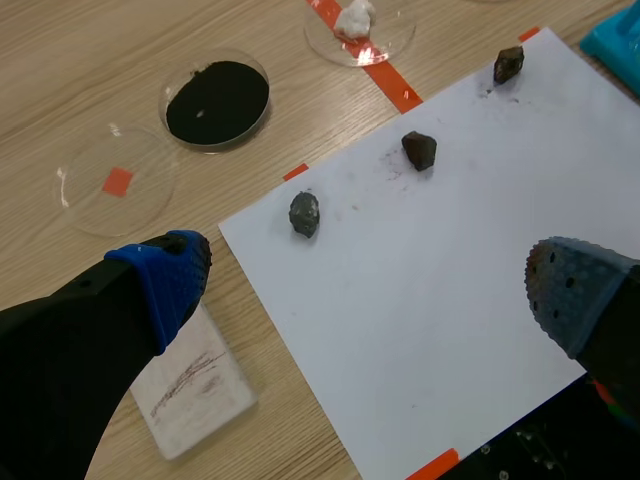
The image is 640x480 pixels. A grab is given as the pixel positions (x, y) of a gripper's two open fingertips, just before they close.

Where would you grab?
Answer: [[496, 49], [516, 90]]

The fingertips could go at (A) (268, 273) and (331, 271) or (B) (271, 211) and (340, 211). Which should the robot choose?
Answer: B

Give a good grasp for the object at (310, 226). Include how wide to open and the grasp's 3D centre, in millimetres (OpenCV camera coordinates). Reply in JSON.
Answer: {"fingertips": [[275, 217], [335, 215]], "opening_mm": 41, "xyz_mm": [-13, -21, 268]}

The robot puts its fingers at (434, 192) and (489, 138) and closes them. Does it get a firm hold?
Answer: No

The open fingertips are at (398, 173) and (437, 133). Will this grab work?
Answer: Yes

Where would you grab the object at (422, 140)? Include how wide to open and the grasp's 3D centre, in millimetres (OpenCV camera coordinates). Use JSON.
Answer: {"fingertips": [[397, 170], [438, 135]], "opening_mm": 41, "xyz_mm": [66, -67, 277]}

